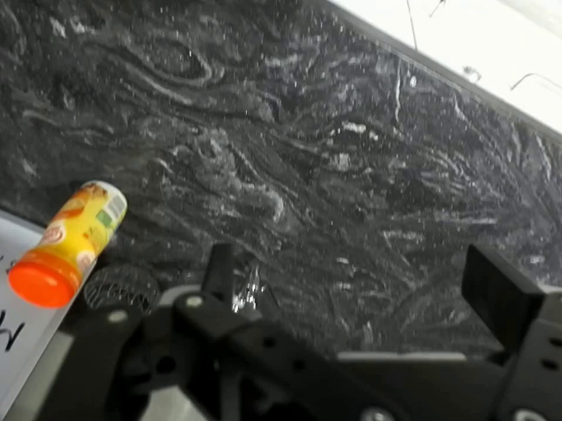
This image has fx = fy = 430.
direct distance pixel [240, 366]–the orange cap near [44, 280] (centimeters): 39.1
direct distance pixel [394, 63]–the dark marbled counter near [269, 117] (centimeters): 12.1
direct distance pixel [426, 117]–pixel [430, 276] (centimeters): 20.2
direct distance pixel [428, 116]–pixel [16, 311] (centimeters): 51.9
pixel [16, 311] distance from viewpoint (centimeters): 51.8
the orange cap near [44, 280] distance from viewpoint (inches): 16.1
